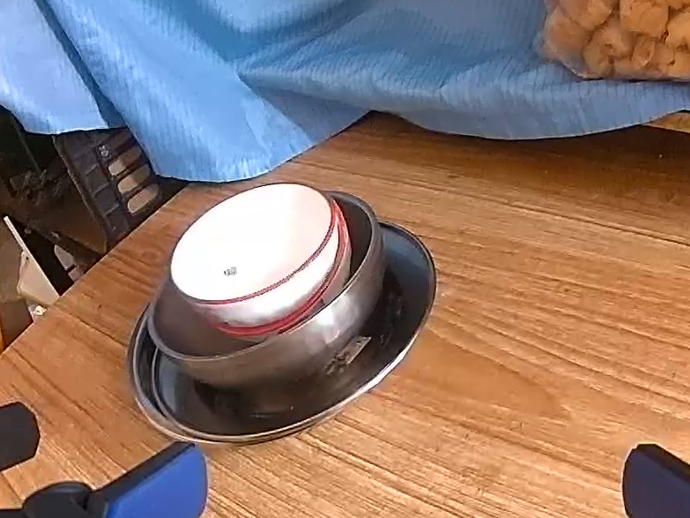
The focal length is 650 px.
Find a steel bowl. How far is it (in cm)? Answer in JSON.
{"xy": [212, 356], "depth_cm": 28.0}
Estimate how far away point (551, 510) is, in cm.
25.0
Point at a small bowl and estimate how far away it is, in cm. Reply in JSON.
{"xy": [256, 261], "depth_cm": 29.7}
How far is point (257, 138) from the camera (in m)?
0.503
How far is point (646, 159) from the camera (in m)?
0.409
